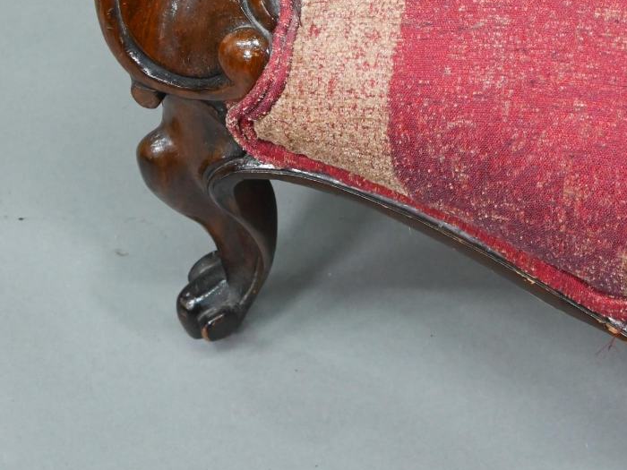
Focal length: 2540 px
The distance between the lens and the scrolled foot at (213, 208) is 1.9 m.
